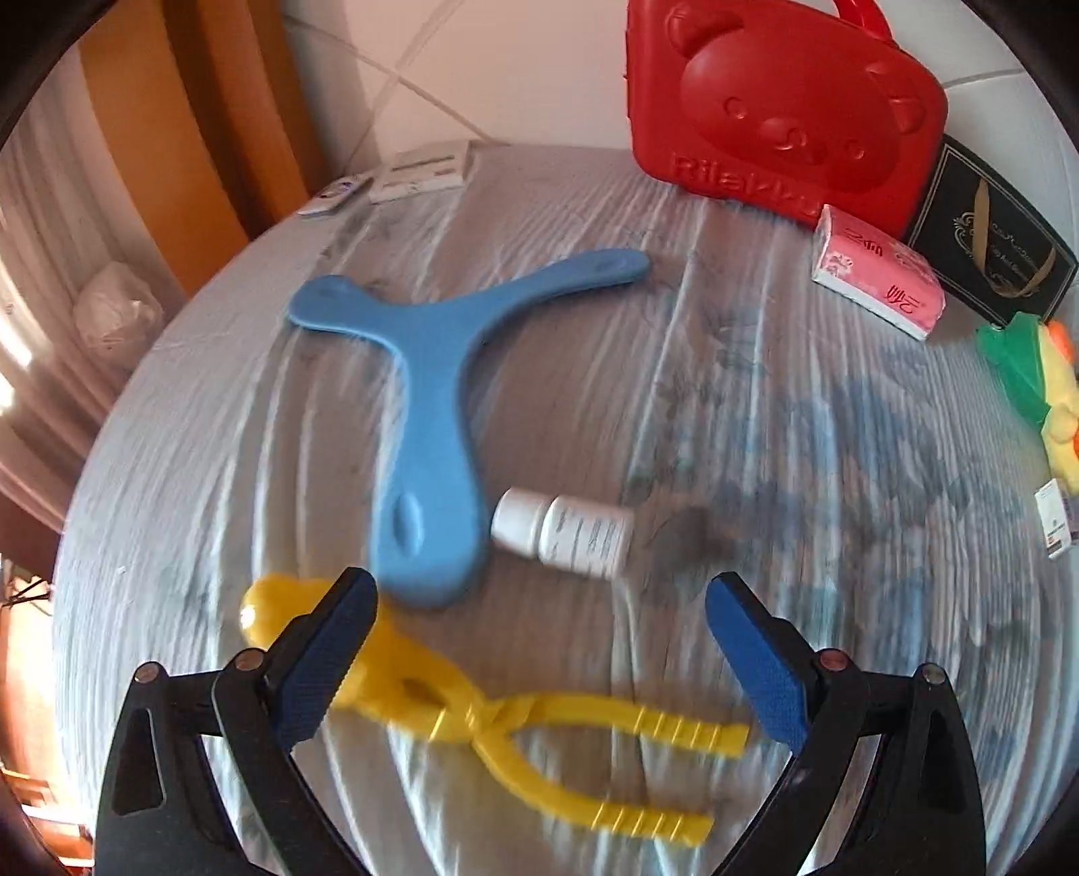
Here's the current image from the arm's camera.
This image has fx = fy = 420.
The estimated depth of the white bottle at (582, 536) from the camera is 14 centimetres.
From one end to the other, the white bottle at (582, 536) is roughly 5 centimetres.
